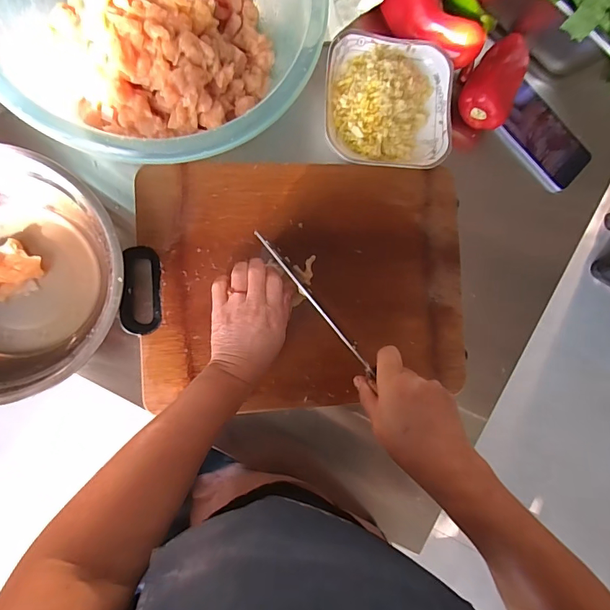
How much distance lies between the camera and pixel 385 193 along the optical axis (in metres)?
0.495

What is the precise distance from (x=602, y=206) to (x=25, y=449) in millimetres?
2137

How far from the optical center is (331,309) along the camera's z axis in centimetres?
48.9

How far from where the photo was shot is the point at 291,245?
1.564 feet

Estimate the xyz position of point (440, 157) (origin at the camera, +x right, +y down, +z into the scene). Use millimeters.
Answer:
(167, -182, 492)

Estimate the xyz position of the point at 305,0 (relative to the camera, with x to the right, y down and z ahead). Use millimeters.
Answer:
(1, -301, 395)

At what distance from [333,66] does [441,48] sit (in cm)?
14.1

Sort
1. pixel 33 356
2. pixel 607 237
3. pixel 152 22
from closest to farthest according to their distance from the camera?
pixel 152 22 < pixel 33 356 < pixel 607 237

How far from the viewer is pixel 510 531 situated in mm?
304

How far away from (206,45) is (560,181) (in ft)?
1.610

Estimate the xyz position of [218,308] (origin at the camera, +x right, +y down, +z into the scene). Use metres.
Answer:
(-0.092, 0.004, 0.425)

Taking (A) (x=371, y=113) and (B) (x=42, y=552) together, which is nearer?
(B) (x=42, y=552)

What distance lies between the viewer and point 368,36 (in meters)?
0.482

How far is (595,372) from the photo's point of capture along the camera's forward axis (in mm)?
1473

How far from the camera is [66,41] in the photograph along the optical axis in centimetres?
43.8

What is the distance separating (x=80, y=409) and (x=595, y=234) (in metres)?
1.882

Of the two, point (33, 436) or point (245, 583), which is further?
point (33, 436)

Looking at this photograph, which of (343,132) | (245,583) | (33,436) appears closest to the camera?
(245,583)

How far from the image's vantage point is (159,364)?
0.450 meters

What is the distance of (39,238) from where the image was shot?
444mm

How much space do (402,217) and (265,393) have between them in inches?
10.70

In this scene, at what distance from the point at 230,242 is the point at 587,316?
1.549 meters
